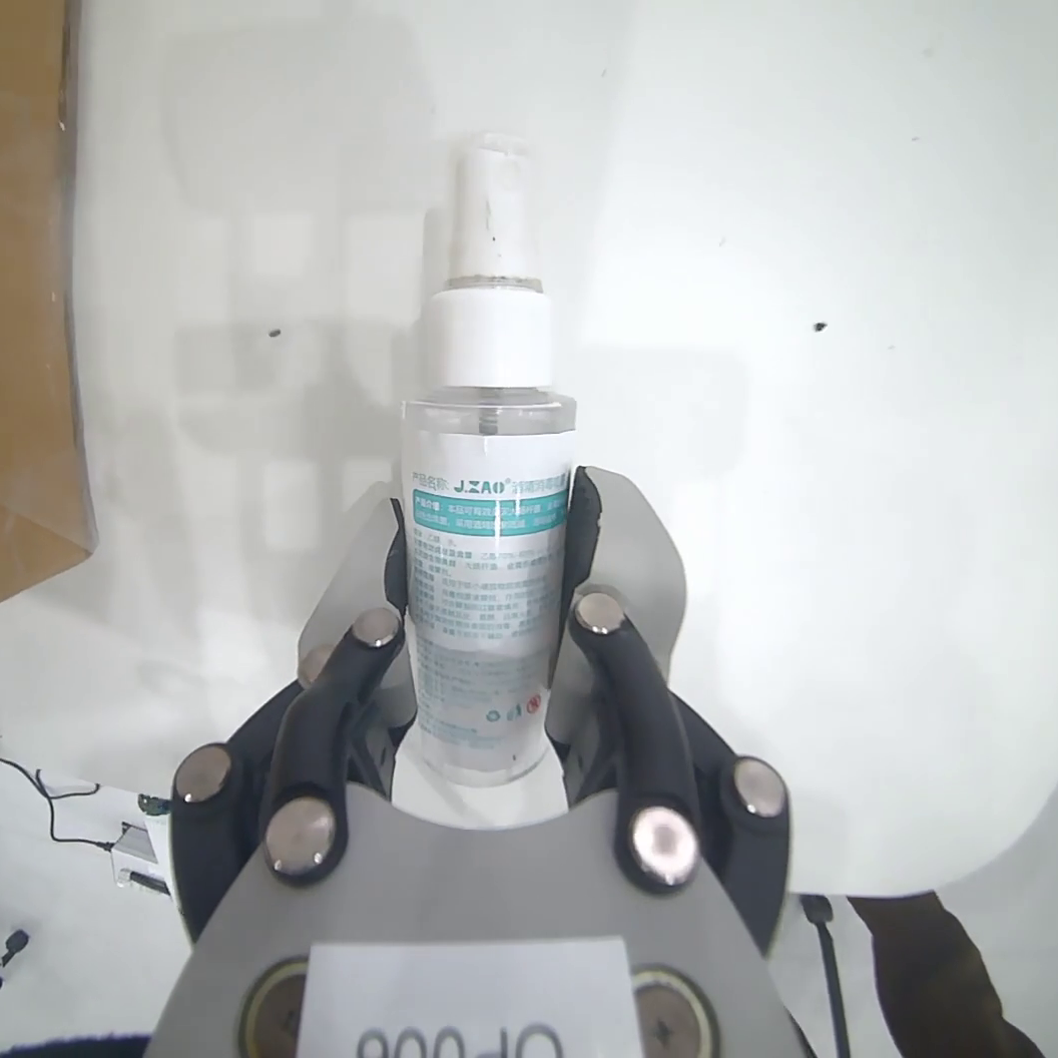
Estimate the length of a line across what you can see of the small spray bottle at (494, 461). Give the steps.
Real size ≈ 3.5 cm
Opposite edges: (401, 455), (571, 466)
Apparent size = √((571 − 401)² + (466 − 455)²) = 170 px
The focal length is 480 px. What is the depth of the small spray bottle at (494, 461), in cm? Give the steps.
Depth = focal length × real size ÷ apparent size = 480 × 3.5 ÷ 170 = 9.9 cm
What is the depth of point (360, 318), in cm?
13.6
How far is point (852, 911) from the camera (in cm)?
95.0
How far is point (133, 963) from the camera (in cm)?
122.7
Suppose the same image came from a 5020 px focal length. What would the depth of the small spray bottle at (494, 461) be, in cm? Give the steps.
Depth = focal length × real size ÷ apparent size = 5020 × 3.5 ÷ 170 = 103.4 cm
